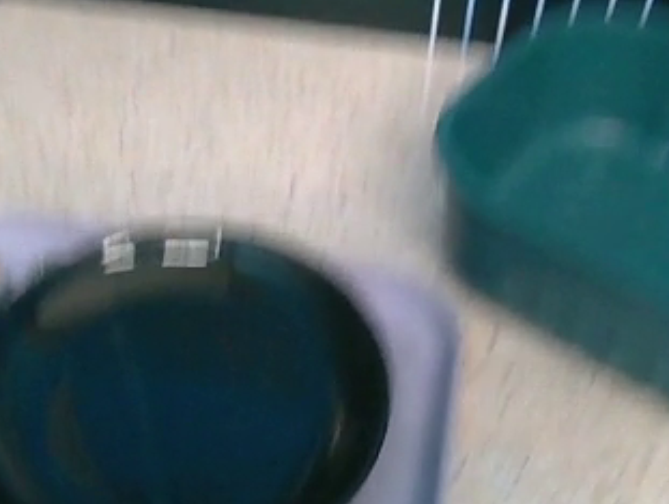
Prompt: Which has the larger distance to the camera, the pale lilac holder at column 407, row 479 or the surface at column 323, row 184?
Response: The surface at column 323, row 184

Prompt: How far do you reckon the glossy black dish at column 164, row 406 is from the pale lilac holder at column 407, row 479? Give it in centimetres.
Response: 8.8 centimetres

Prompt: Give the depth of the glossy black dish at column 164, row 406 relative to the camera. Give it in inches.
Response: 11.5 inches

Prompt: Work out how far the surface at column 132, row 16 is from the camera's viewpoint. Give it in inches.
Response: 19.5 inches

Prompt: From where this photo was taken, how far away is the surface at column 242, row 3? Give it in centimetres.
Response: 49.0 centimetres

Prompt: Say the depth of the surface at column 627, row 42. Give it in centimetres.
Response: 38.6 centimetres

